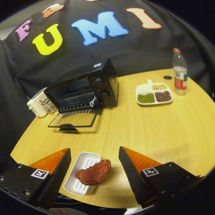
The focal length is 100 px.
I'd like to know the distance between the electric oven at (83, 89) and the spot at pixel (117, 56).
345 mm
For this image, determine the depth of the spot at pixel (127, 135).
278 mm
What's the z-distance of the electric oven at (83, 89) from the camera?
552 mm
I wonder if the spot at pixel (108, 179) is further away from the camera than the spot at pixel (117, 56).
no
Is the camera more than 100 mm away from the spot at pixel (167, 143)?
yes
